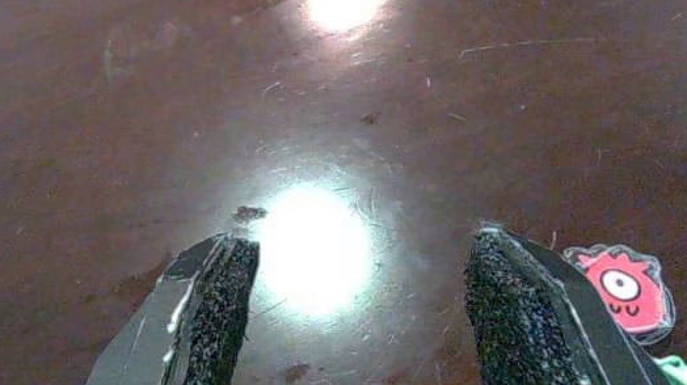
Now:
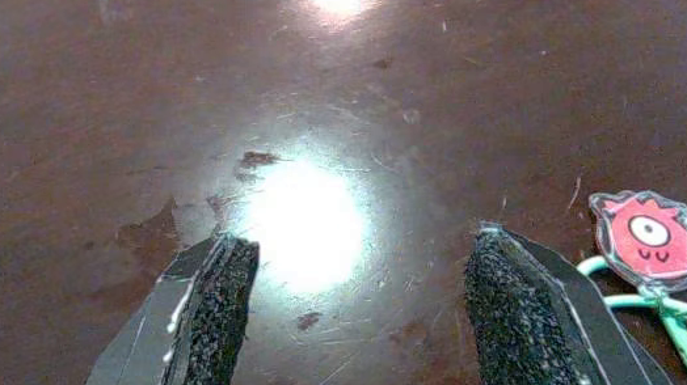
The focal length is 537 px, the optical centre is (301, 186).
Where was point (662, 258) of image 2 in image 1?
[632, 312]
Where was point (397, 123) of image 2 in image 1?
[383, 178]
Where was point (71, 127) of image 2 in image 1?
[75, 182]
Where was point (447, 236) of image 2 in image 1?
[429, 289]
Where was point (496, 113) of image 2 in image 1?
[476, 167]
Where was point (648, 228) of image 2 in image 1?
[619, 282]
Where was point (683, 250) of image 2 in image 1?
[653, 304]
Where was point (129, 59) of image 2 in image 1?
[130, 115]
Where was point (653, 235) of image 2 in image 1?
[624, 289]
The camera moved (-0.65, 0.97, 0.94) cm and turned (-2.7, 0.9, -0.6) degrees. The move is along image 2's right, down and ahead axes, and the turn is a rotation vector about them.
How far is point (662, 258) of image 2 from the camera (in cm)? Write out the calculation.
Match in image 1: (632, 312)
Lens distortion: small
Without the rotation = (632, 312) rotated by (2.7, -0.9, 0.6) degrees = (616, 288)
Parallax in x = 616 - 662 = -46 px
Pixels from centre = 616 - 301 = 315 px
Depth = (focal length * move right - pixels from centre * move ahead) / parallax = (537 * (-0.65) - 315 * 0.94) / (-46) = (-349.05 - 296.1) / (-46) = -645.15 / (-46) = 14.0 cm
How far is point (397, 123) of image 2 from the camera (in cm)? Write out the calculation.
Match in image 1: (383, 178)
Lens distortion: small
Without the rotation = (383, 178) rotated by (2.7, -0.9, 0.6) degrees = (375, 154)
Parallax in y = 154 - 123 = 31 px
Pixels from centre = 154 - 186 = -32 px
Depth = (focal length * move down - pixels from centre * move ahead) / parallax = (537 * 0.97 - (-32) * 0.94) / 31 = (520.89 - (-30.08)) / 31 = 550.97 / 31 = 17.8 cm
